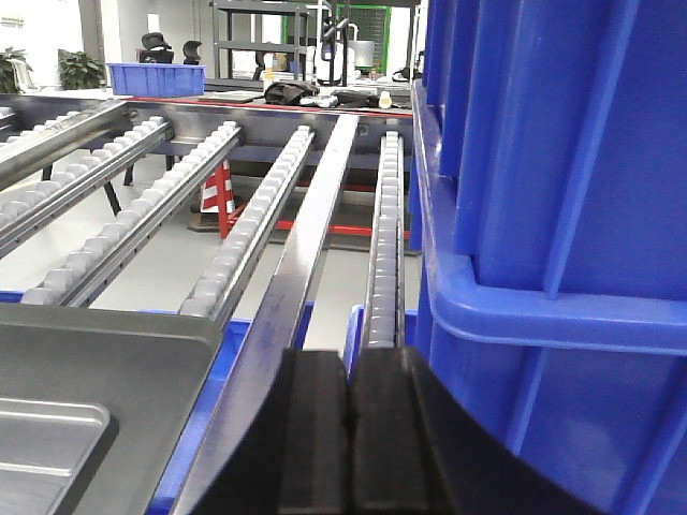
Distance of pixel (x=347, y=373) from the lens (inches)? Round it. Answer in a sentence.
The camera sees pixel (x=347, y=373) at a depth of 4 inches.

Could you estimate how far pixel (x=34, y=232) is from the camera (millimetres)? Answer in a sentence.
The camera is separated from pixel (x=34, y=232) by 681 millimetres.

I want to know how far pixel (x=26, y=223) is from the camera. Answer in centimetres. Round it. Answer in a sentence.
Seen from the camera, pixel (x=26, y=223) lies at a depth of 66 centimetres.

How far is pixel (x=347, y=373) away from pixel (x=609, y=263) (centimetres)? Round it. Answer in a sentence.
Measured point to point, pixel (x=347, y=373) and pixel (x=609, y=263) are 15 centimetres apart.

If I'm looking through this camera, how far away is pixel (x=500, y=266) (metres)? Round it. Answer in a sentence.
The camera sees pixel (x=500, y=266) at a depth of 0.21 metres.

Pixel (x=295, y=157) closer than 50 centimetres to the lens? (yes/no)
no

